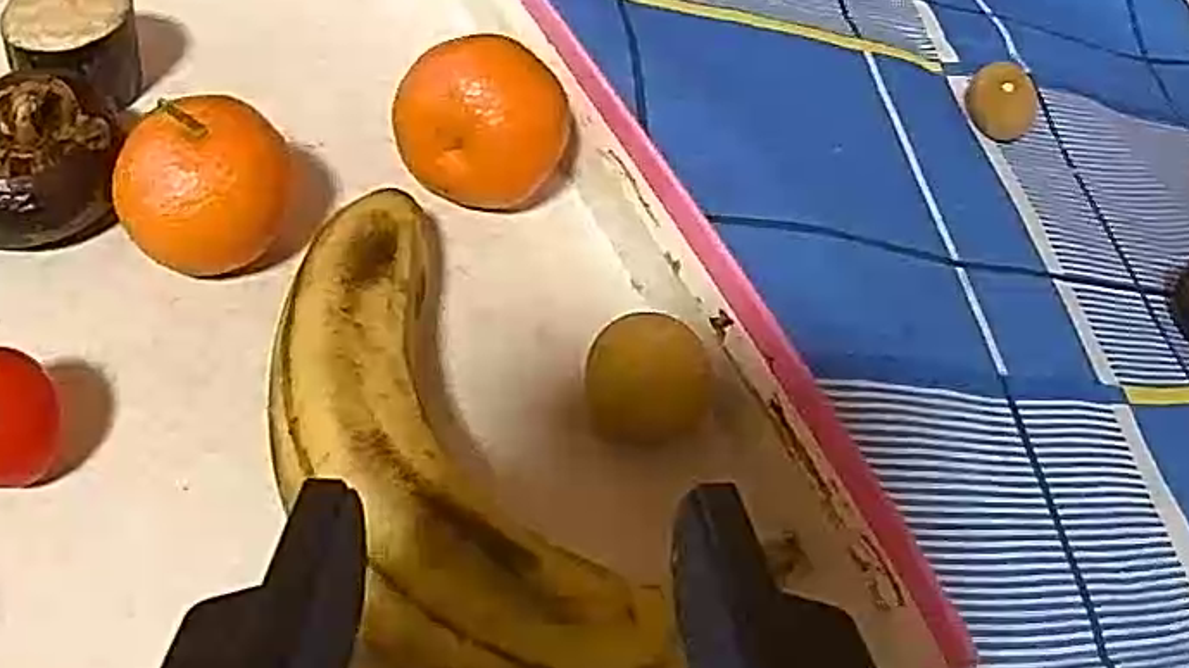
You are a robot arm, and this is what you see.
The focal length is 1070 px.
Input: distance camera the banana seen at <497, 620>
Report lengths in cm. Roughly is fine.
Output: 16 centimeters
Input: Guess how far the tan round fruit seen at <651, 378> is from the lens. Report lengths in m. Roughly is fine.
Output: 0.21 meters
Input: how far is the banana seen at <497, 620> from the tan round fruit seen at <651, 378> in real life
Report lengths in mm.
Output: 65 millimeters
